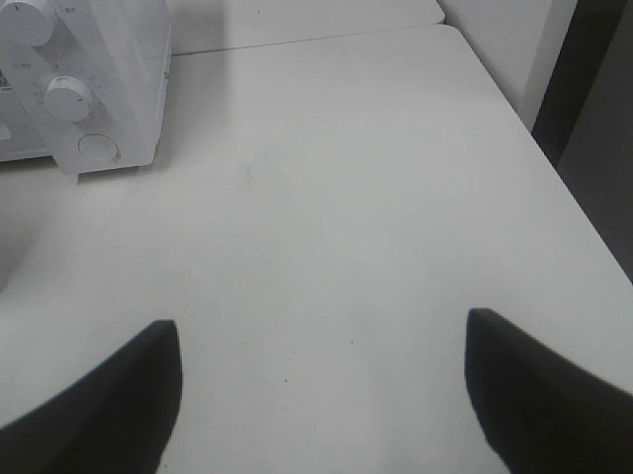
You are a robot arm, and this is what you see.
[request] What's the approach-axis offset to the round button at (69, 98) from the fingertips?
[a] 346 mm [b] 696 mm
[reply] a
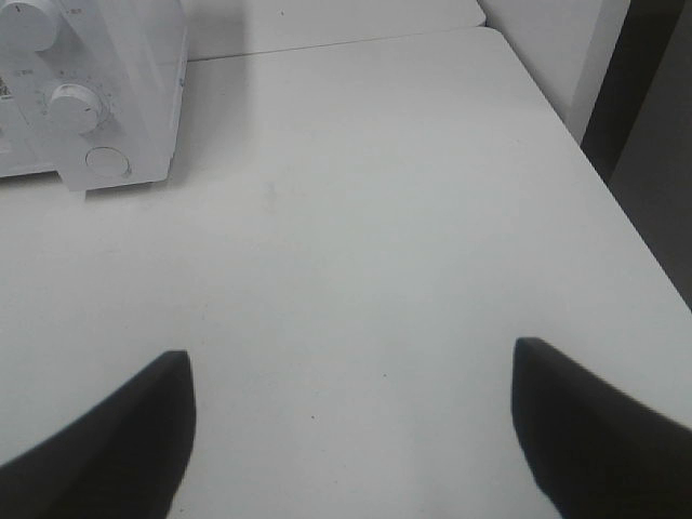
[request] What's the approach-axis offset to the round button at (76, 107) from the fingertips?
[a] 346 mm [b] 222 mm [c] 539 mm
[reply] a
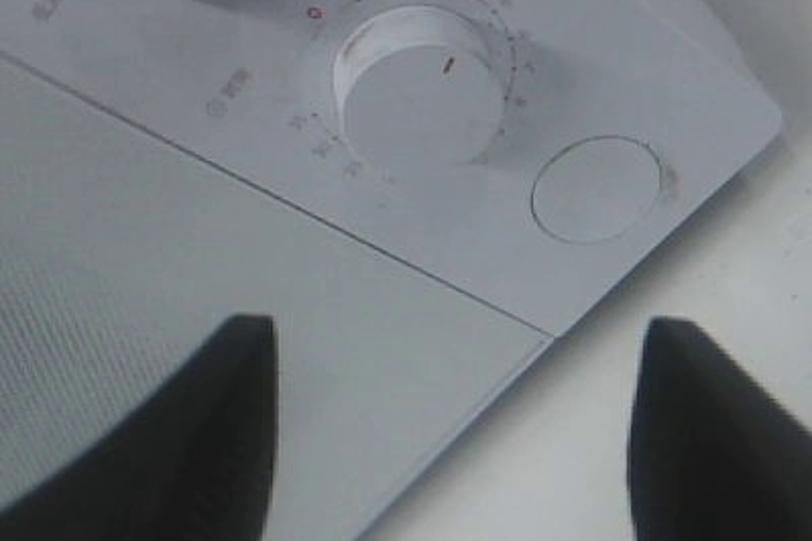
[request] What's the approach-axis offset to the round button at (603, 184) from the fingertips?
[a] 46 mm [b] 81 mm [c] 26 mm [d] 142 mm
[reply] d
